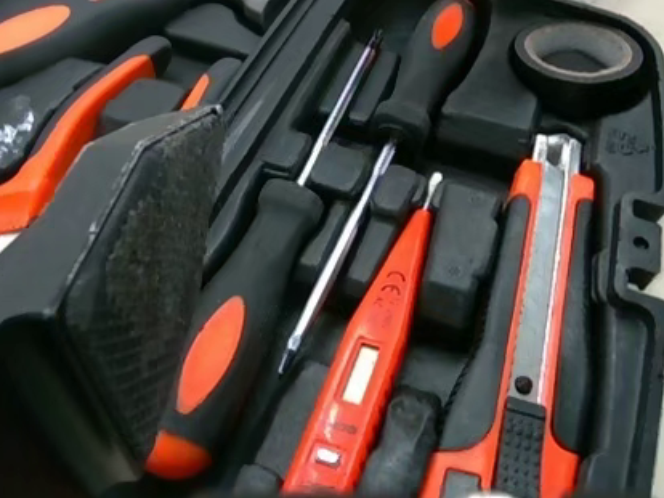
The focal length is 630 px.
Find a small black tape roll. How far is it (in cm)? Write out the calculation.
Location: (583, 68)
Opposite edges: (517, 70), (642, 70)
Span in pixels = 642 - 517 = 125 px
Real span ≈ 5.0 cm
Depth = focal length · real span / span in pixels = 630 · 5.0 / 125 = 25.2 cm
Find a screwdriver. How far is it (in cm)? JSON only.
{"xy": [437, 55], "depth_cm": 25.0}
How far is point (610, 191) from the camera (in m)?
0.216
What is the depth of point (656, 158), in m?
0.228
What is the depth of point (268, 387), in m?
0.176
